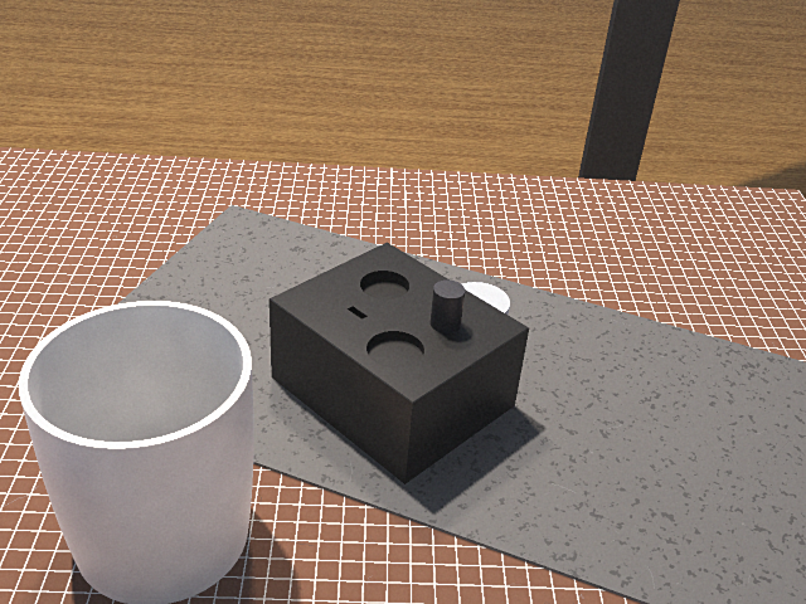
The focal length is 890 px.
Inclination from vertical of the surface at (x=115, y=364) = 1°
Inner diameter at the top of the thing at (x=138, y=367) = 3.5 inches
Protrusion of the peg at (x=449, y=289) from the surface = 0.9 inches
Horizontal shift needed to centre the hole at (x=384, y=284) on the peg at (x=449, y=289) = 1.9 inches
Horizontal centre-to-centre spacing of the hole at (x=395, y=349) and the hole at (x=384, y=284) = 2.3 inches
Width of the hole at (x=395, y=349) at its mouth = 1.2 inches
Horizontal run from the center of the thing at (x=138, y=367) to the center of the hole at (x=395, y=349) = 5.3 inches
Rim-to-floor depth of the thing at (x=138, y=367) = 3.9 inches
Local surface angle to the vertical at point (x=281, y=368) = 0°
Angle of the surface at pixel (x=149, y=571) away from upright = 5°
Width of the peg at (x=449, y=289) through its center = 0.7 inches
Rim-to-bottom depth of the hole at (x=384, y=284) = 0.3 inches
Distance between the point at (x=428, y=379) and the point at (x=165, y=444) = 6.0 inches
